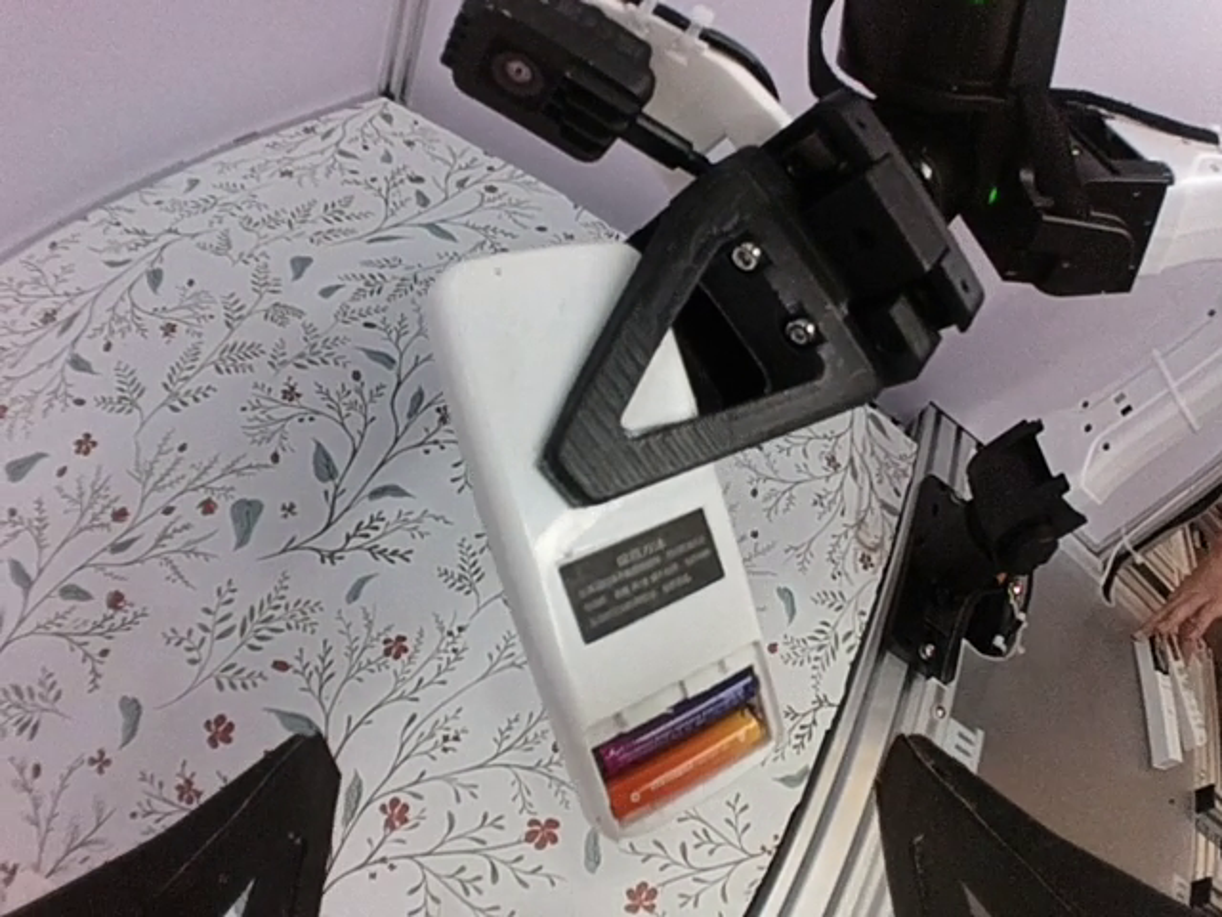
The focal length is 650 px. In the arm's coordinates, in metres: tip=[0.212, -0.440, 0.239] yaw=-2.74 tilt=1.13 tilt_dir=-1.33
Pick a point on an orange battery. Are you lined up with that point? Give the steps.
Orange battery: pixel (684, 765)
Spot straight below the gripper: (448, 847)
Error right in the picture ≈ 0.031 m
Error up in the picture ≈ 0.012 m
Picture right, in the arm's axes = (cos(yaw), sin(yaw)) = (cos(-2.74), sin(-2.74)) = (-0.920, -0.391)
Picture up, in the arm's axes = (-sin(yaw), cos(yaw)) = (0.391, -0.920)
Move = error right × picture right + error up × picture up = 0.031 × (-0.920, -0.391) + 0.012 × (0.391, -0.920) = (-0.024, -0.023) m
Goal = tip + move = (0.212, -0.440) + (-0.024, -0.023) = (0.188, -0.463) m
Distance to move = √((-0.024)² + (-0.023)²) = 0.033 m
Lined up (within 0.02 m)? 0.033 ≥ 0.02, so no
